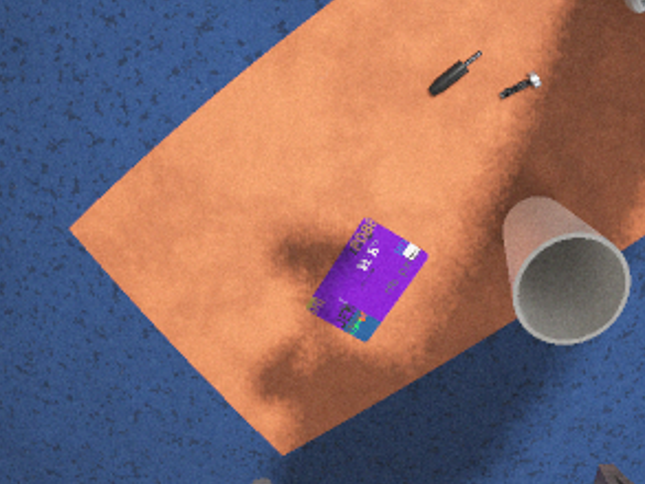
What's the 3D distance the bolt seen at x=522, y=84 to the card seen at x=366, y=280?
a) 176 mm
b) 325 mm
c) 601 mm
a)
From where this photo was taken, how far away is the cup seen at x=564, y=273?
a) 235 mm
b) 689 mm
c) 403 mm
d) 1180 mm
c)
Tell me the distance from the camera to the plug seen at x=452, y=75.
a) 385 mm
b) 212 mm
a)
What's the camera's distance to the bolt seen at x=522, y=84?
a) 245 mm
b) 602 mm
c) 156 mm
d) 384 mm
d)
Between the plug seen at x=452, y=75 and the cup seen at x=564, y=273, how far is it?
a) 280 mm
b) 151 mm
b)
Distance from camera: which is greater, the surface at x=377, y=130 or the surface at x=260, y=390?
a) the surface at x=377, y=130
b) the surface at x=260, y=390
b)
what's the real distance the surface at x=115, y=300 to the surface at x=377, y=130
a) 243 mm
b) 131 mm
a)
